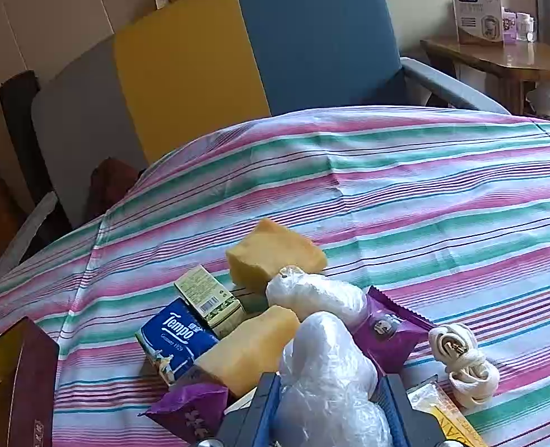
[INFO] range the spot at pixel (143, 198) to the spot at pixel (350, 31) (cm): 68.4
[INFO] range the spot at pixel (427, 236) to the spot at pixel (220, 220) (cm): 23.1
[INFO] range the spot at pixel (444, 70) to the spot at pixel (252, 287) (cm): 114.3
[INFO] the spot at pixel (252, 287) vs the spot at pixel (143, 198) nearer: spot at pixel (252, 287)
